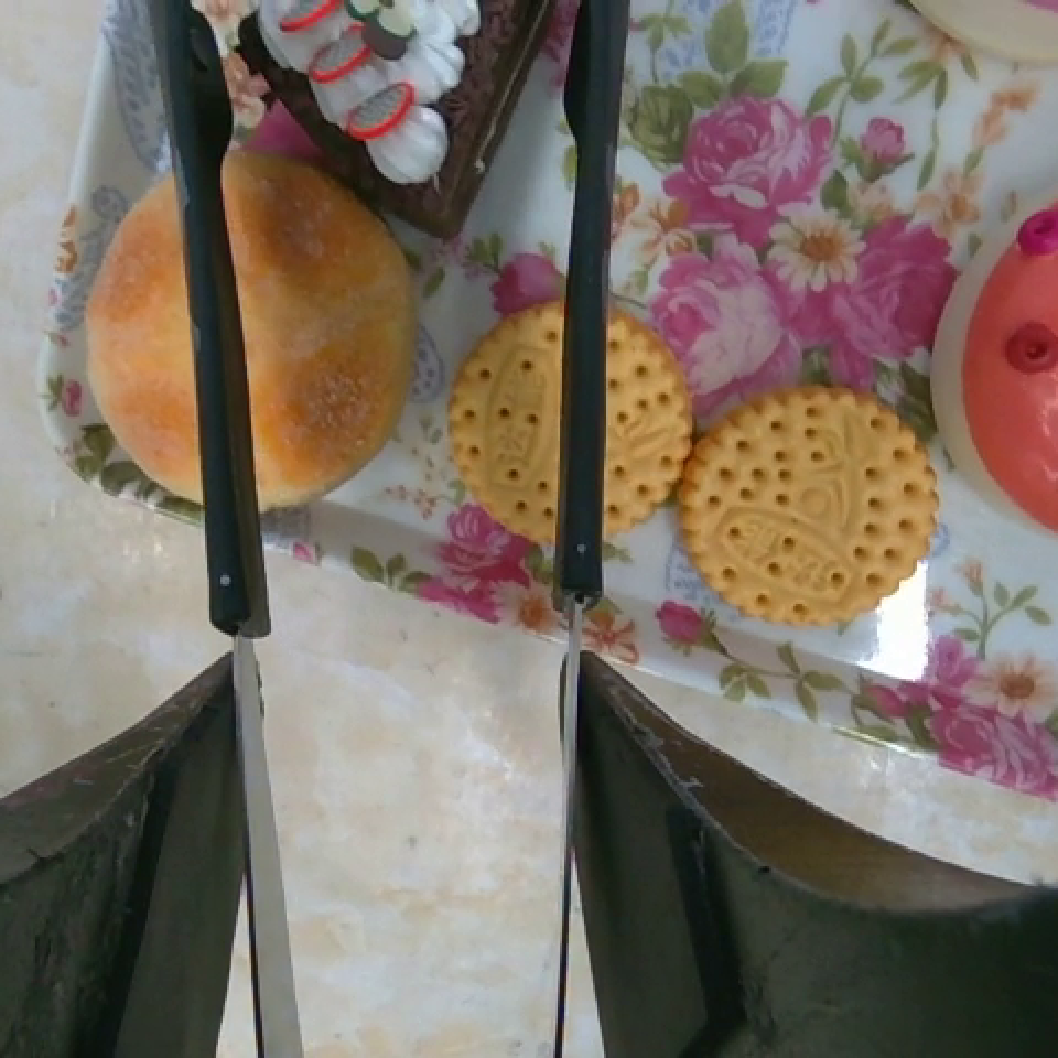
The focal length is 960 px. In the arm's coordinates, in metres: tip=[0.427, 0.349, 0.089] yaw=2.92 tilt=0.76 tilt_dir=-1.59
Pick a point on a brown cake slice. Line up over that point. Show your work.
Brown cake slice: at (433, 203)
Where the gripper would land: (457, 608)
Error right in the image ≈ -0.003 m
Error up in the image ≈ 0.076 m
Image right, in the arm's axes = (cos(yaw), sin(yaw)) = (cos(2.92), sin(2.92)) = (-0.976, 0.220)
Image up, in the arm's axes = (-sin(yaw), cos(yaw)) = (-0.220, -0.976)
Move = error right · image right + error up · image up = -0.003 · (-0.976, 0.220) + 0.076 · (-0.220, -0.976) = (-0.014, -0.075) m
New position = tip + move = (0.427, 0.349) + (-0.014, -0.075) = (0.413, 0.274) m
Distance to move = √((-0.014)² + (-0.075)²) = 0.076 m
Lined up already (within 0.02 m)? 0.076 ≥ 0.02, so no
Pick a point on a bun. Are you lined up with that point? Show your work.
Bun: at (322, 270)
Where the gripper would land: (457, 608)
Error right in the image ≈ -0.021 m
Error up in the image ≈ 0.064 m
Image right, in the arm's axes = (cos(yaw), sin(yaw)) = (cos(2.92), sin(2.92)) = (-0.976, 0.220)
Image up, in the arm's axes = (-sin(yaw), cos(yaw)) = (-0.220, -0.976)
Move = error right · image right + error up · image up = -0.021 · (-0.976, 0.220) + 0.064 · (-0.220, -0.976) = (0.006, -0.067) m
New position = tip + move = (0.427, 0.349) + (0.006, -0.067) = (0.433, 0.282) m
Distance to move = √(0.006² + (-0.067)²) = 0.067 m
Lined up (within 0.02 m)? 0.067 ≥ 0.02, so no
